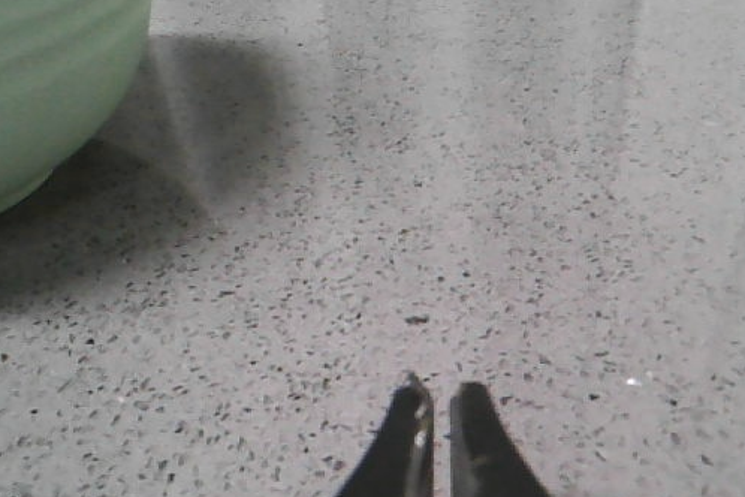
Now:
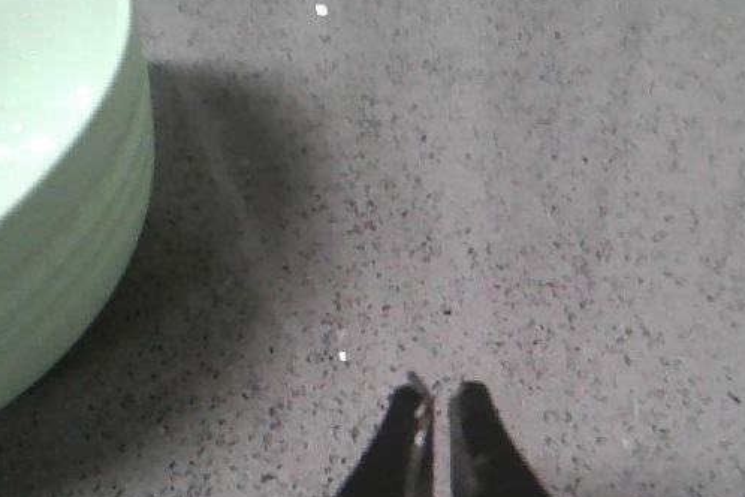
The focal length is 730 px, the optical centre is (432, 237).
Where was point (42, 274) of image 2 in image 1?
[31, 10]
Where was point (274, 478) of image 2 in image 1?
[232, 292]
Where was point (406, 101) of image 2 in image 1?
[391, 56]
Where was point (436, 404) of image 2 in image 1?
on the gripper
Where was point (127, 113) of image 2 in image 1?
out of view
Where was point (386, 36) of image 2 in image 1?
[377, 20]
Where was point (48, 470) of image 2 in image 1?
[3, 286]
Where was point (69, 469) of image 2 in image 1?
[24, 284]
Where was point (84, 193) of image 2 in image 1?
out of view
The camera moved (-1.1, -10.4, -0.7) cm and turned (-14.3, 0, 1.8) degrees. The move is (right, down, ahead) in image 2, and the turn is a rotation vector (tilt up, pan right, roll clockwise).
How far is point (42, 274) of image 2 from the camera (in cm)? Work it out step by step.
Match in image 1: (31, 10)
Lens distortion: small
Corrected for the turn = (31, 10) rotated by (14.3, 0, -1.8) degrees = (-27, -196)
Parallax in y = -196 - 274 = -470 px
Pixels from centre = -196 - 237 = -433 px
Depth = (focal length · move down - pixels from centre · move ahead) / parallax = (730 · (-10.4) - (-433) · (-0.7)) / (-470) = (-7592 - 303.1) / (-470) = -7895.1 / (-470) = 16.8 cm
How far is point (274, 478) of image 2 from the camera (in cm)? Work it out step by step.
Match in image 1: (232, 292)
Lens distortion: small
Corrected for the turn = (232, 292) rotated by (14.3, 0, -1.8) degrees = (229, 115)
Parallax in y = 115 - 478 = -363 px
Pixels from centre = 115 - 237 = -122 px
Depth = (focal length · move down - pixels from centre · move ahead) / parallax = (730 · (-10.4) - (-122) · (-0.7)) / (-363) = (-7592 - 85.4) / (-363) = -7677.4 / (-363) = 21.1 cm
